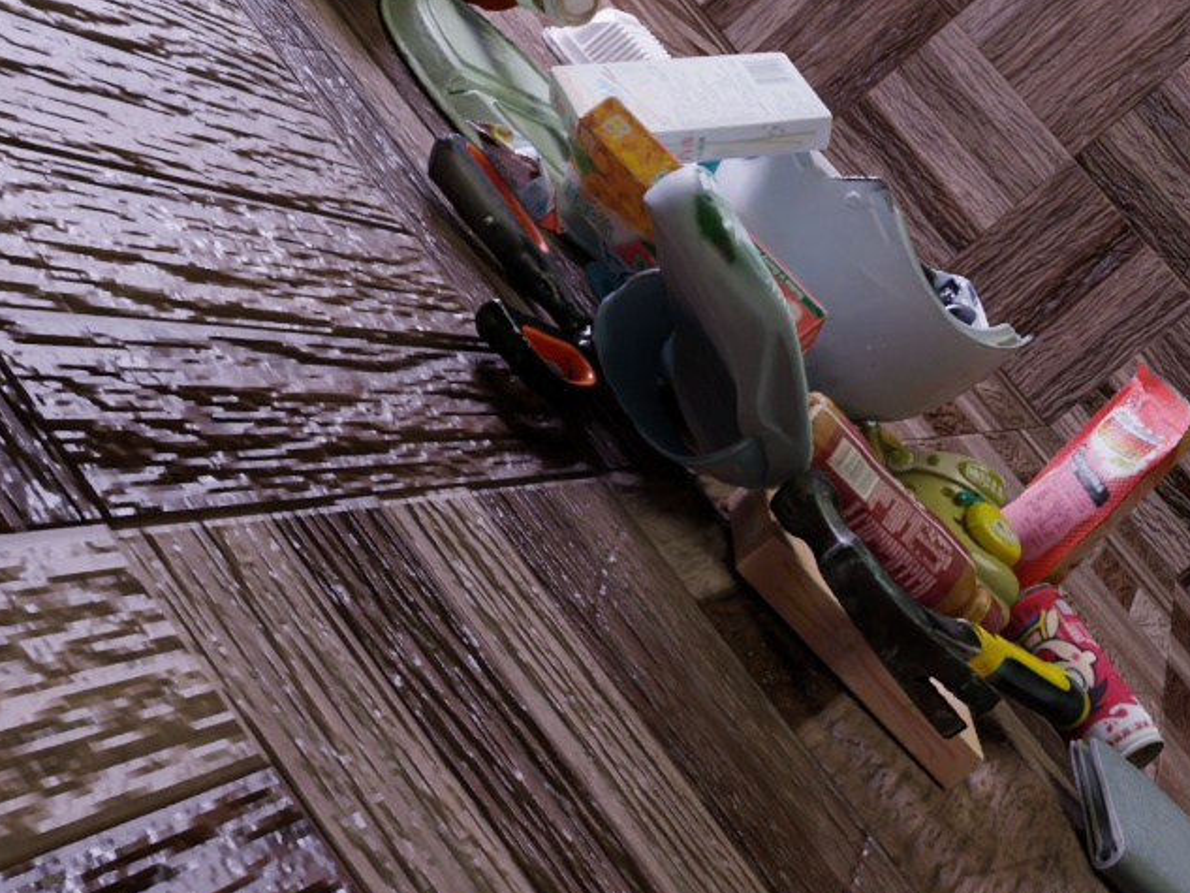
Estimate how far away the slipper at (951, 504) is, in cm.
115.0
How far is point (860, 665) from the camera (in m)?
0.821
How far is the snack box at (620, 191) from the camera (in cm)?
86.4
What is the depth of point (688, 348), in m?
0.709
